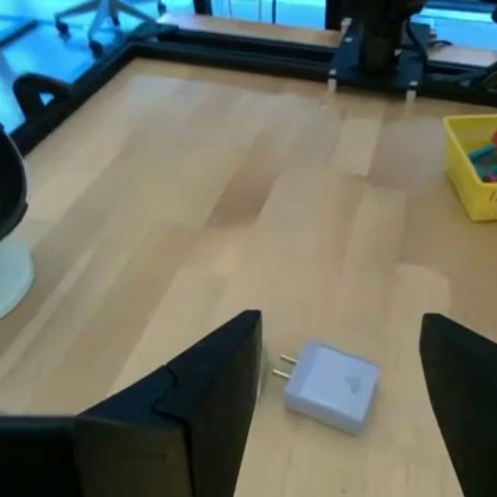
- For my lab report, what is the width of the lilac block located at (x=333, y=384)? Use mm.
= 57
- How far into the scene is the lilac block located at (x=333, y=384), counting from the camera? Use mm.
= 299
